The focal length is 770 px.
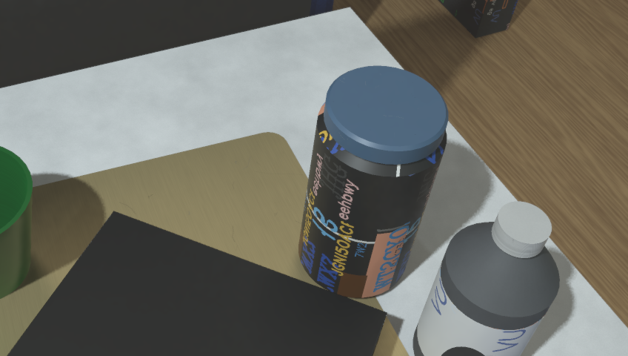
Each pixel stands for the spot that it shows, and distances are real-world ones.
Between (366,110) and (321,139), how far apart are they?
1.26 inches

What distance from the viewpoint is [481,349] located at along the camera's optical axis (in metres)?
0.461

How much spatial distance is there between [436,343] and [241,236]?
16.9cm

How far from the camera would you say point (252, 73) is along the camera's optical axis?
0.698m

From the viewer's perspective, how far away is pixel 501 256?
16.87 inches

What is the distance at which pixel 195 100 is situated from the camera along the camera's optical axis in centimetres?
66.6

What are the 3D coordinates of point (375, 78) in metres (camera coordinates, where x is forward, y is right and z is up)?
(0.472, 0.038, 0.061)

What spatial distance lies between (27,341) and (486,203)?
14.13 inches

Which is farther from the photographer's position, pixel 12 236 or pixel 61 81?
pixel 61 81

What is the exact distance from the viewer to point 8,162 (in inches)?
19.84

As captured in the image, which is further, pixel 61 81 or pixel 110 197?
pixel 61 81

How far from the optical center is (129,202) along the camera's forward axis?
583 mm

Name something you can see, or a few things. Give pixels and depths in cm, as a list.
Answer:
- jar (370, 178): 44.8 cm

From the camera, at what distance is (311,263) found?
53.6 cm

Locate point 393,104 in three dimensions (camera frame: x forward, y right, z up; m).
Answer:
(0.457, 0.047, 0.043)

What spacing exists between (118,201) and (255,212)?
10.3 cm

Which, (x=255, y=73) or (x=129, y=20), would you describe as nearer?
(x=255, y=73)

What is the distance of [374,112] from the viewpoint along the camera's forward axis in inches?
17.77
